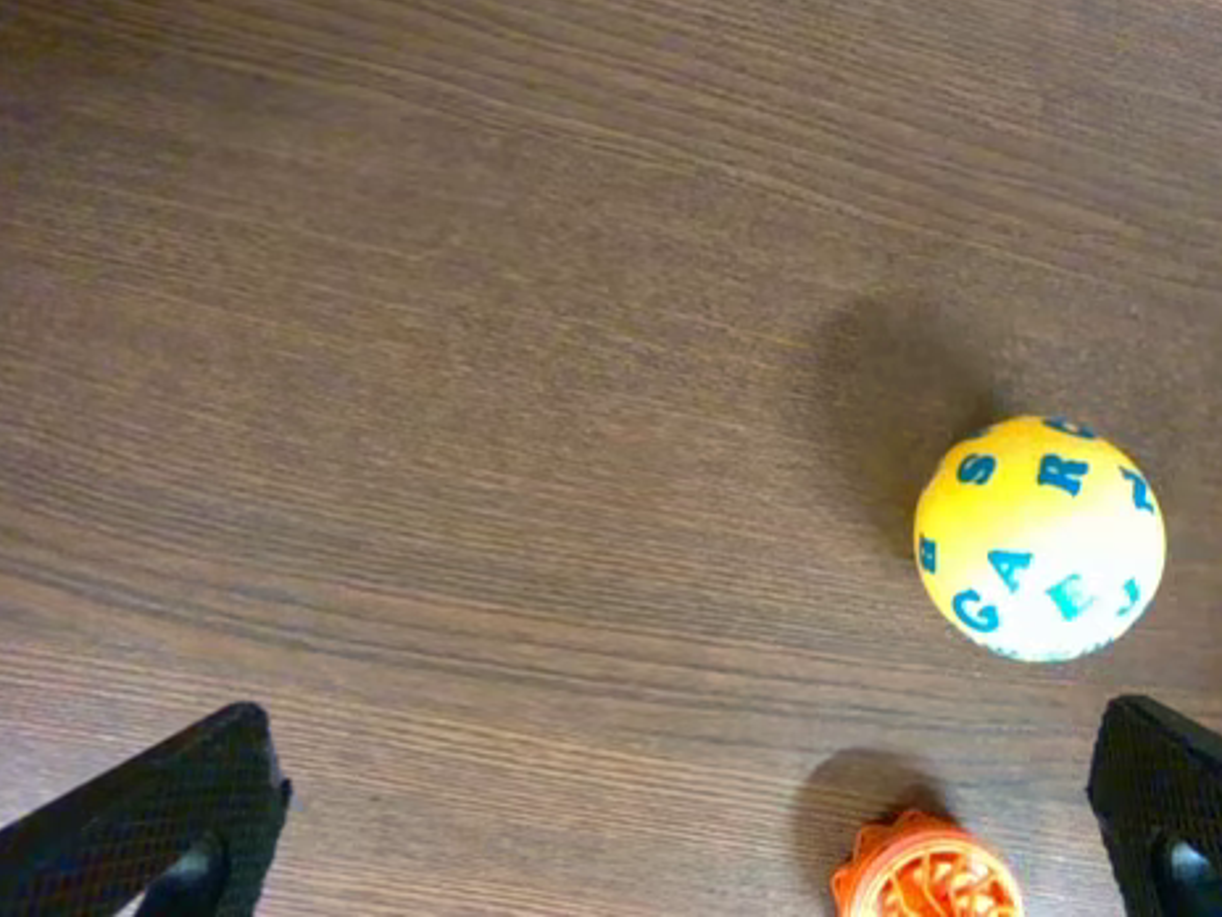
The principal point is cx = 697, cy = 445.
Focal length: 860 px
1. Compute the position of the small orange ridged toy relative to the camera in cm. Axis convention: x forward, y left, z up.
[24.1, -6.4, -12.1]
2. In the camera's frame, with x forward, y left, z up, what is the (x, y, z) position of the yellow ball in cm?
[21.1, -8.5, -2.1]
